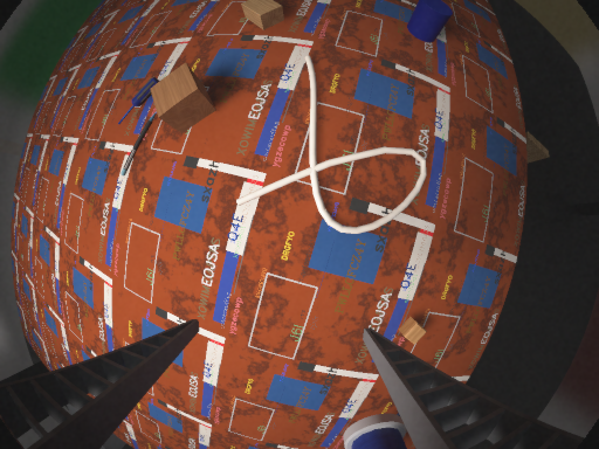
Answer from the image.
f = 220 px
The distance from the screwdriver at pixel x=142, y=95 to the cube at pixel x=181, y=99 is 11.3 cm.
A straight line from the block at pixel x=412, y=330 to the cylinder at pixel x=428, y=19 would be 37.1 cm long.
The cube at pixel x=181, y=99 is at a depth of 16.7 cm.
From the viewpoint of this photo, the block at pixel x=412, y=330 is 18.6 cm away.
